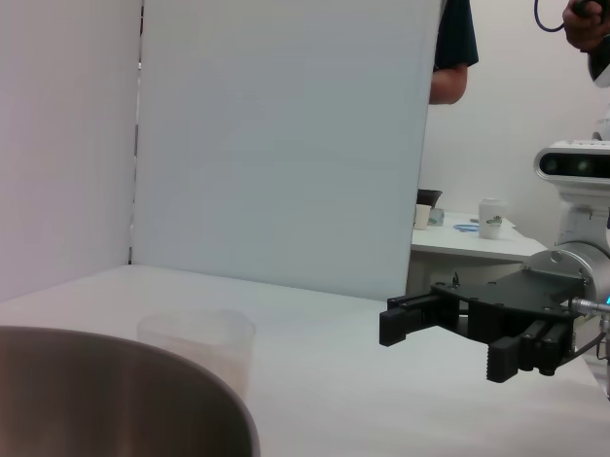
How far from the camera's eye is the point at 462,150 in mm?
2428

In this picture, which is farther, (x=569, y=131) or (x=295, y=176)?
(x=569, y=131)

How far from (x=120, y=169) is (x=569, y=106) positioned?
202.1 cm

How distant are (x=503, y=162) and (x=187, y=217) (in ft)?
6.091

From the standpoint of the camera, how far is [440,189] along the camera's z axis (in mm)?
2461

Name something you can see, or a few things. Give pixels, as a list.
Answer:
- cup [197, 339]
- person [450, 49]

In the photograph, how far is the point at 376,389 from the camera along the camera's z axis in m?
0.484

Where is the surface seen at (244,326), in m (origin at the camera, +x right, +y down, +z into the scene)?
(-0.058, 0.094, 0.567)

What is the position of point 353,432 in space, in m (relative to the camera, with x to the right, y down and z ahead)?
(0.033, 0.140, 0.408)

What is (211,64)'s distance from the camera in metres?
0.799

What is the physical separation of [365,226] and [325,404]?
14.29 inches

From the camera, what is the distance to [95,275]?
2.538 feet

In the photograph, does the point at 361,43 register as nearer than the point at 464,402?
No

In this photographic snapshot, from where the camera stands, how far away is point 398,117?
75.0cm

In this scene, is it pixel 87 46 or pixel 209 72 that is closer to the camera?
pixel 87 46

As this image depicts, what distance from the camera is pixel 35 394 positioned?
31.0 cm

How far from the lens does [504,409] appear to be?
47.0 cm

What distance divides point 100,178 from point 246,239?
206 mm
